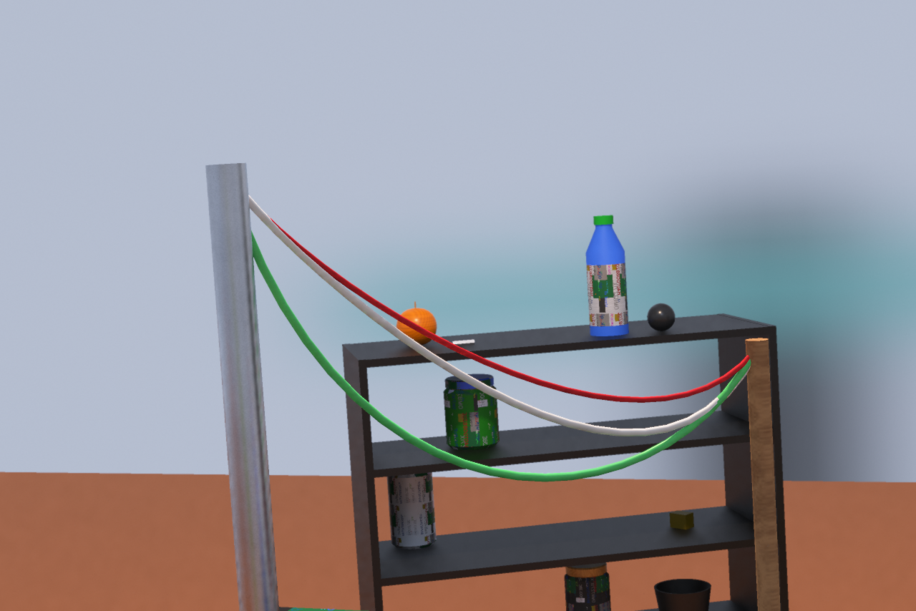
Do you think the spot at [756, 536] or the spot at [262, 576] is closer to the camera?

The closer one is the spot at [262, 576].

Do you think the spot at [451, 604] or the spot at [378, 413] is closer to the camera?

The closer one is the spot at [378, 413].

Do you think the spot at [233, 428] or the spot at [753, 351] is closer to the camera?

The closer one is the spot at [233, 428].

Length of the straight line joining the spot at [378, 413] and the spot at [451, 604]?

roughly 320.2 cm

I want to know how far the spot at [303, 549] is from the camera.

I'd say 456.4 cm.

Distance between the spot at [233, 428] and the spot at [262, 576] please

About 7.3 cm, straight-line.

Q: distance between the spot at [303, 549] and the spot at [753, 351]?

Estimated: 383.2 cm.

